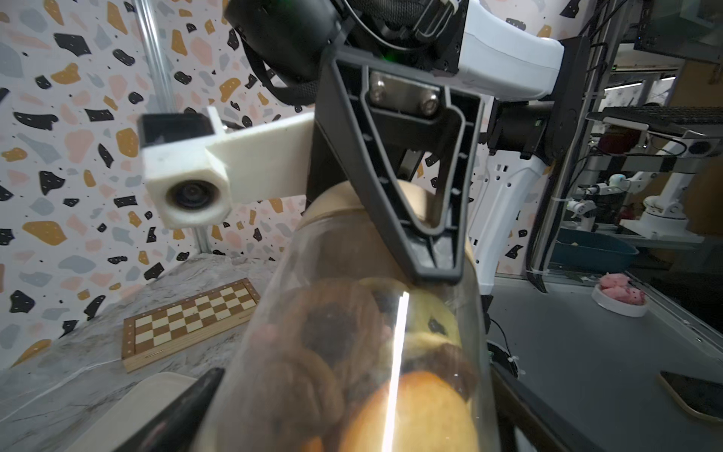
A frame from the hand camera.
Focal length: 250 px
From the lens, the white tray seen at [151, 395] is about 39 centimetres away.
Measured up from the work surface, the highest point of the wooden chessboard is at 3 centimetres.
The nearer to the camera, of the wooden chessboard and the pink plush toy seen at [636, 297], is the wooden chessboard.
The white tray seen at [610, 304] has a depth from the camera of 56 centimetres.
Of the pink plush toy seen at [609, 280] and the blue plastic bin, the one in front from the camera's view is the pink plush toy.
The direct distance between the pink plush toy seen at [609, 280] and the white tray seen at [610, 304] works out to 6 centimetres.
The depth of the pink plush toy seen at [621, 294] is 56 centimetres.
